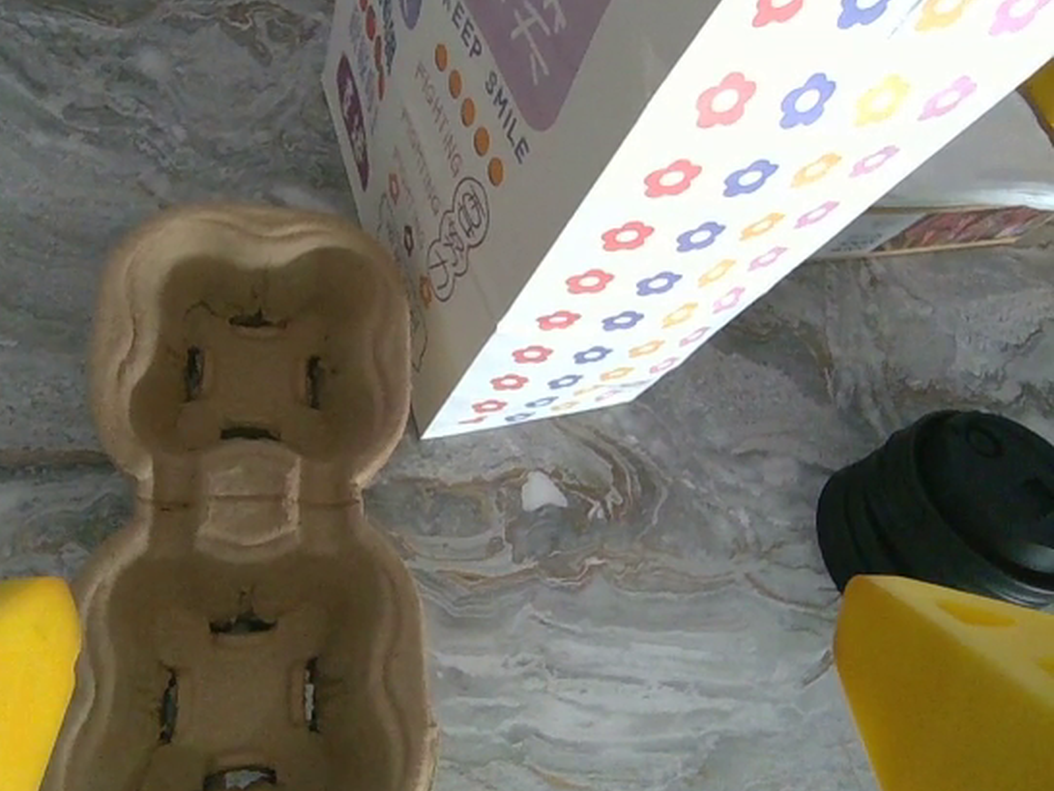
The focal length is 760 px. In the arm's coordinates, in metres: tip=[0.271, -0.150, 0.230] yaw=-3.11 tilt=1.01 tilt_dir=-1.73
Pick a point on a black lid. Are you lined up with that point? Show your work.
Black lid: at (987, 470)
Where the gripper would land, going straight down: (290, 721)
Error right in the picture ~ 0.283 m
Error up in the picture ~ 0.099 m
Picture right, in the arm's axes = (cos(yaw), sin(yaw)) = (cos(-3.11), sin(-3.11)) = (-1.000, -0.032)
Picture up, in the arm's axes = (-sin(yaw), cos(yaw)) = (0.032, -1.000)
Move = error right * picture right + error up * picture up = 0.283 * (-1.000, -0.032) + 0.099 * (0.032, -1.000) = (-0.280, -0.108) m
Target = tip + move = (0.271, -0.150) + (-0.280, -0.108) = (-0.009, -0.258) m
Length of the move = sqrt((-0.280)**2 + (-0.108)**2) = 0.300 m
Lined up (within 0.02 m)? 0.300 >= 0.02, so no
